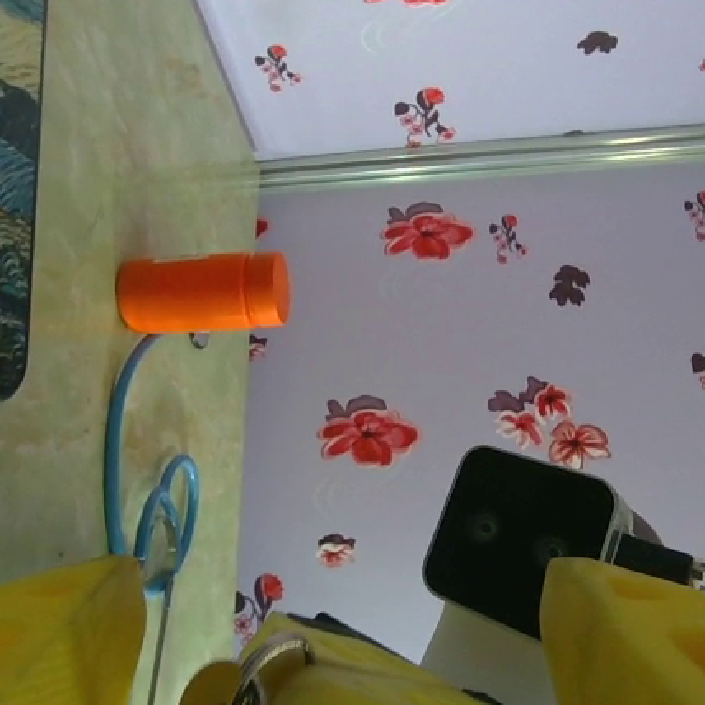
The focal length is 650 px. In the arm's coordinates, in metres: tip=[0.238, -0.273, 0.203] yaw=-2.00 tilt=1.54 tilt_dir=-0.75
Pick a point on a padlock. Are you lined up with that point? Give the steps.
Padlock: at (239, 690)
Spot straight below the gripper: left of the picture
Error right in the picture ≈ -0.002 m
Error up in the picture ≈ -0.020 m
Picture right, in the arm's axes = (cos(yaw), sin(yaw)) = (cos(-2.00), sin(-2.00)) = (-0.416, -0.909)
Picture up, in the arm's axes = (-sin(yaw), cos(yaw)) = (0.909, -0.416)
Move = error right × picture right + error up × picture up = -0.002 × (-0.416, -0.909) + (-0.020) × (0.909, -0.416) = (-0.017, 0.010) m
Goal = tip + move = (0.238, -0.273) + (-0.017, 0.010) = (0.221, -0.263) m
Length of the move = √((-0.017)² + 0.010²) = 0.01972 m
Lined up (within 0.02 m)? 0.01972 < 0.02, so yes
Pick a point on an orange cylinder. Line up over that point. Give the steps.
Orange cylinder: at (203, 292)
Spot straight below the gripper: left of the picture
Error right in the picture ≈ 0.187 m
Error up in the picture ≈ 0.268 m
Picture right, in the arm's axes = (cos(yaw), sin(yaw)) = (cos(-2.00), sin(-2.00)) = (-0.416, -0.909)
Picture up, in the arm's axes = (-sin(yaw), cos(yaw)) = (0.909, -0.416)
Move = error right × picture right + error up × picture up = 0.187 × (-0.416, -0.909) + 0.268 × (0.909, -0.416) = (0.166, -0.281) m
Goal = tip + move = (0.238, -0.273) + (0.166, -0.281) = (0.404, -0.554) m
Length of the move = √(0.166² + (-0.281)²) = 0.326 m
Lined up before moving (within 0.02 m)? 0.326 ≥ 0.02, so no
